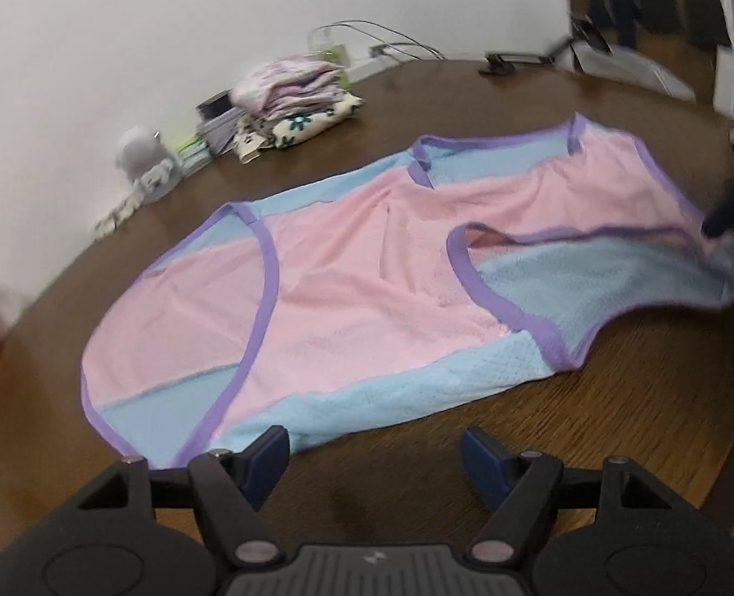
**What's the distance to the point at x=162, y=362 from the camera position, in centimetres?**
Somewhere near 27.1 centimetres.

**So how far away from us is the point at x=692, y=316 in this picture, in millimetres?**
Approximately 166 millimetres.

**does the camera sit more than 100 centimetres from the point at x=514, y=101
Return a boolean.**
False

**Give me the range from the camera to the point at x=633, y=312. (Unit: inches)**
Close to 7.2 inches.

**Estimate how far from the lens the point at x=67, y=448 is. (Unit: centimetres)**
Looks like 24.8 centimetres.

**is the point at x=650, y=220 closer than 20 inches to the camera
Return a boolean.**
True

